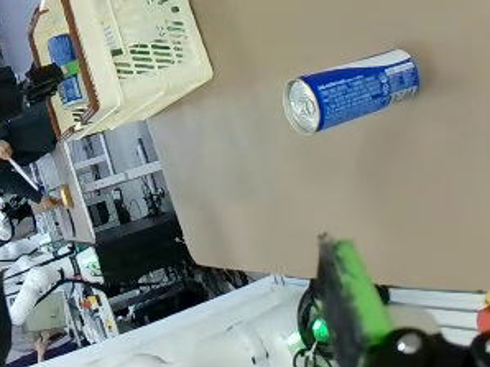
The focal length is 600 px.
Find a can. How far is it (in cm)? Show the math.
Pixel: (324, 99)
Opposite edges: (344, 67), (358, 116)
Apparent size = sqrt((358 - 344)^2 + (116 - 67)^2) = 51 px
Physical size: about 4.8 cm
Distance = focal length * physical size / apparent size = 600 * 4.8 / 51 = 56.5 cm
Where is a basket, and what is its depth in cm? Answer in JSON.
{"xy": [120, 2], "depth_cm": 92.9}
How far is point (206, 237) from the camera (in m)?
1.169
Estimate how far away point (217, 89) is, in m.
0.965
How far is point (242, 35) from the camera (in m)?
0.848
